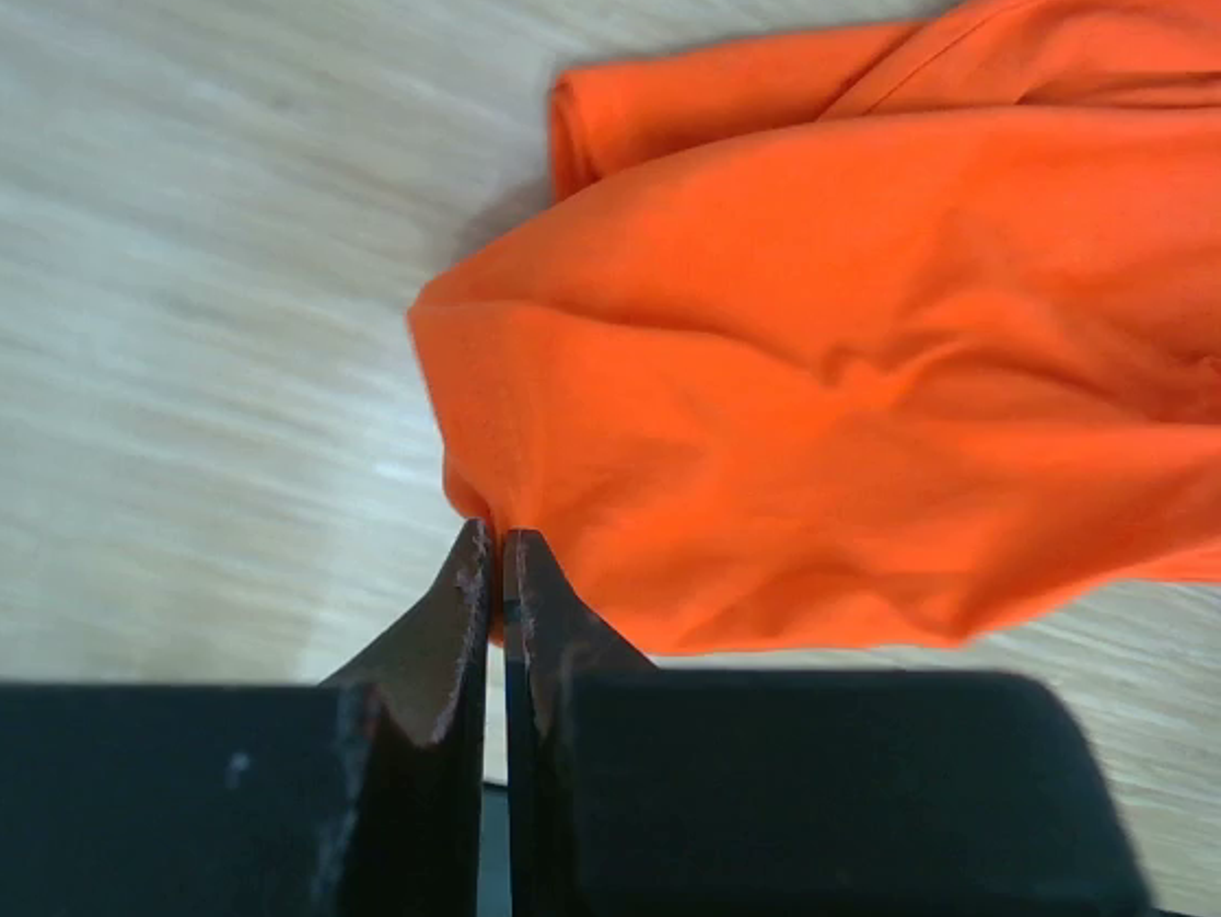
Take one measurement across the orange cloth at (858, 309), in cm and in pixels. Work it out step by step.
Physical size ≈ 20.2 cm
Endpoints: (793, 36), (938, 643)
Apparent size = √((938 − 793)² + (643 − 36)²) = 624 px
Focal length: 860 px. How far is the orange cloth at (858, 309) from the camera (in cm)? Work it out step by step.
Depth = focal length × physical size ÷ apparent size = 860 × 20.2 ÷ 624 = 27.8 cm
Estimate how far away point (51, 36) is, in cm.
23.8
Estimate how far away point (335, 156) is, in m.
0.259
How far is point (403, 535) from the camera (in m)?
0.305
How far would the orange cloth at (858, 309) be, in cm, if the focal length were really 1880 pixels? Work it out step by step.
Depth = focal length × physical size ÷ apparent size = 1880 × 20.2 ÷ 624 = 60.9 cm
